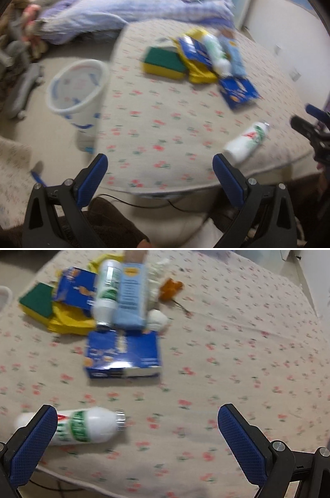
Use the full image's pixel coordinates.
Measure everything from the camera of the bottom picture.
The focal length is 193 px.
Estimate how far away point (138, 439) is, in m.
0.192
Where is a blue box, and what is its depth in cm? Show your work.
Position in the image: (124, 358)
Edges: (85, 354), (160, 353)
Span in pixels = √((160 - 85)² + (354 - 353)²) = 75 px
Physical span ≈ 9.2 cm
Distance from the camera = focal length × physical span / span in pixels = 193 × 9.2 / 75 = 23.7 cm
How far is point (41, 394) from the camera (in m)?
0.218
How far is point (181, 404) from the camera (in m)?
0.219
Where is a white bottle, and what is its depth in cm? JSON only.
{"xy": [81, 427], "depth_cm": 16.5}
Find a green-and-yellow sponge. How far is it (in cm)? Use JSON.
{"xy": [36, 302], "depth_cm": 28.1}
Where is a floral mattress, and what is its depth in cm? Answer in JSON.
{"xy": [231, 331], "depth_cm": 29.8}
